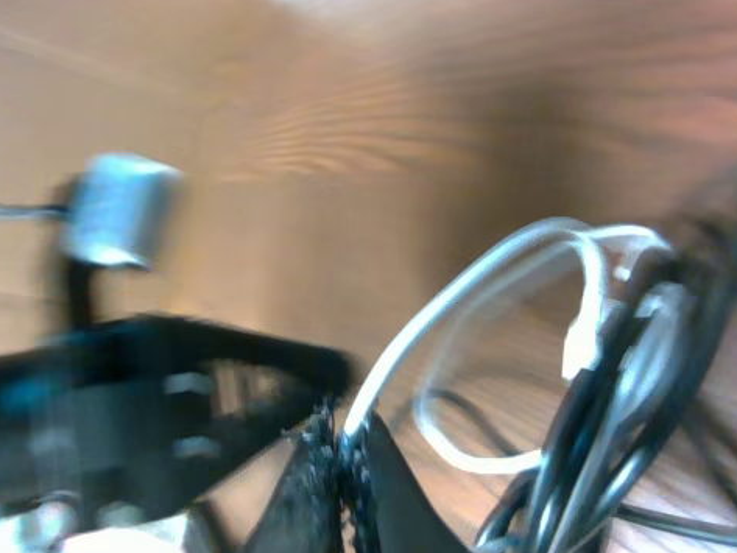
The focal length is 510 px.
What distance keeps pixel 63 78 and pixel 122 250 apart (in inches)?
29.22

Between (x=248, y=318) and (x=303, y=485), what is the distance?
523 mm

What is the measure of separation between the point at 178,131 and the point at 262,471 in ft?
1.998

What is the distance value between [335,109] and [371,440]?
17.45 inches

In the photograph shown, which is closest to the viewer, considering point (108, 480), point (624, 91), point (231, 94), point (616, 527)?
point (108, 480)

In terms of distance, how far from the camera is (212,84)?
855mm

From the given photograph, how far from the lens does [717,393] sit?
18.5 centimetres

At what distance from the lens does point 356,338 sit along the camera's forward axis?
0.384 meters

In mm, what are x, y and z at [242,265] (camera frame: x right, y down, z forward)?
(-160, -14, 626)

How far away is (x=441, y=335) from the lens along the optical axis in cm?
30.6

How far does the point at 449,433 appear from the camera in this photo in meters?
0.288

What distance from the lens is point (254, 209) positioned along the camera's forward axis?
2.044ft

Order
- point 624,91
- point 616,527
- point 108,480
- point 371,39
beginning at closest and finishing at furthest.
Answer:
point 108,480 → point 616,527 → point 624,91 → point 371,39

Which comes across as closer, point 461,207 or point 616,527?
point 616,527

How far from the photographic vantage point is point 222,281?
26.90 inches

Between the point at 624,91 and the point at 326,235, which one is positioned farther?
the point at 326,235

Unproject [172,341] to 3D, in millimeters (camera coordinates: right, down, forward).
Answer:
(-64, 21, 160)

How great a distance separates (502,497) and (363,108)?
12.63 inches

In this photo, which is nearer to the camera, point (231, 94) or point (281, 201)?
point (281, 201)

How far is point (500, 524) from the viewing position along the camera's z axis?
0.242m

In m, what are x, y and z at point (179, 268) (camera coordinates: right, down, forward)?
(-0.344, -0.014, 0.895)

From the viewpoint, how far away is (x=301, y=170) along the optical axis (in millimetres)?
526

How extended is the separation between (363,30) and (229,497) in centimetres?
49.1
